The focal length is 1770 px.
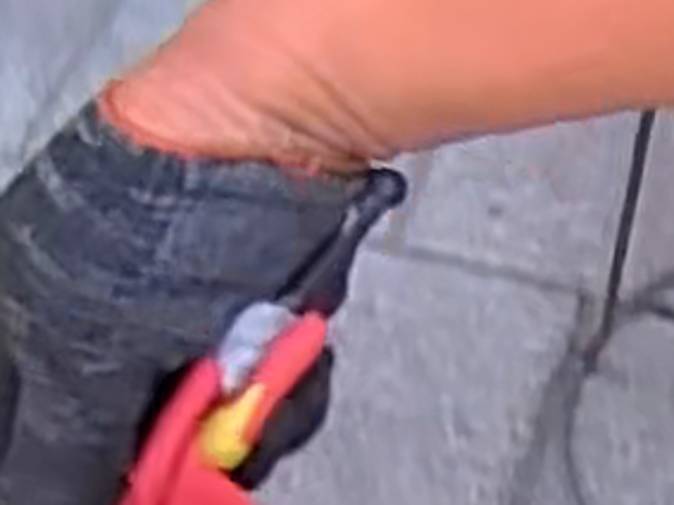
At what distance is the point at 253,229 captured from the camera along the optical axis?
16.71 inches

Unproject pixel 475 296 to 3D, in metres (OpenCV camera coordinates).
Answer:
(0.081, 0.026, 1.032)

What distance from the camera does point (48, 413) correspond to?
1.399 ft

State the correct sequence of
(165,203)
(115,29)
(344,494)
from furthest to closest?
(115,29) → (344,494) → (165,203)

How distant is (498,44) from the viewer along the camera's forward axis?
1.376 feet

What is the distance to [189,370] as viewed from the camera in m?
0.437

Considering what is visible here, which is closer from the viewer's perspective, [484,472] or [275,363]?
[275,363]

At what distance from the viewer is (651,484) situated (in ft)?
3.137

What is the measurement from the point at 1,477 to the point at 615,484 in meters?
0.573

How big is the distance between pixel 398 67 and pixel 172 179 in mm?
62

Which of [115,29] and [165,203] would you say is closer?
[165,203]

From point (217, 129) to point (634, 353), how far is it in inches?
24.71

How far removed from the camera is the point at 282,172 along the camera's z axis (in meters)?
0.427

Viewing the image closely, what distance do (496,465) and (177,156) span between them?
57.9 centimetres

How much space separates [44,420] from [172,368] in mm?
33

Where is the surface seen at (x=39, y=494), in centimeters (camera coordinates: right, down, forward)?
(-7.1, 5.8, 43.1)

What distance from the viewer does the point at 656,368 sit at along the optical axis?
1.009 meters

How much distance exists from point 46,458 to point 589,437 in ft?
1.947

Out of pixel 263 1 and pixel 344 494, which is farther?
pixel 344 494

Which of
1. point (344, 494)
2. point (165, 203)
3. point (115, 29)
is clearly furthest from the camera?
point (115, 29)

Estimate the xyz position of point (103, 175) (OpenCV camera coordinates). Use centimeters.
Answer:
(-5.5, -1.8, 42.1)

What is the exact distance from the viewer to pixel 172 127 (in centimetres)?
42.3

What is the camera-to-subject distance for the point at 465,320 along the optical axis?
3.365 ft
